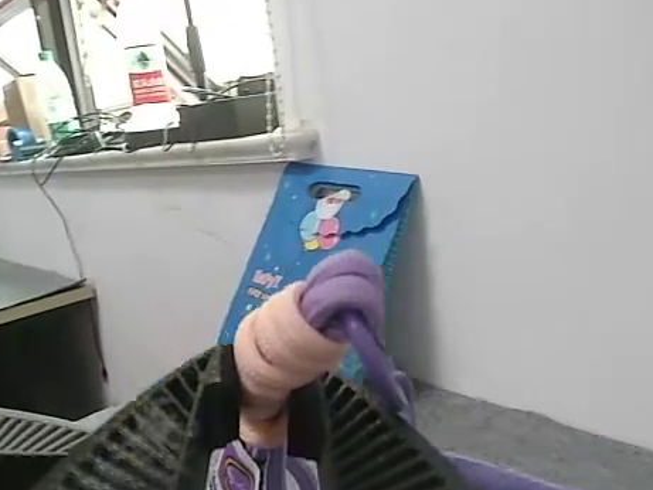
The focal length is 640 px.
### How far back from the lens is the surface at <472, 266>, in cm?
60.0 centimeters

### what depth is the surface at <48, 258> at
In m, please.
1.506 meters

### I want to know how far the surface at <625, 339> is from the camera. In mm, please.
509 millimeters

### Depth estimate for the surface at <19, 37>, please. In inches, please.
77.0 inches

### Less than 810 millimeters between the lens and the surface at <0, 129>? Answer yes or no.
No

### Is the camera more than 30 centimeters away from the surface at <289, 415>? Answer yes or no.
No

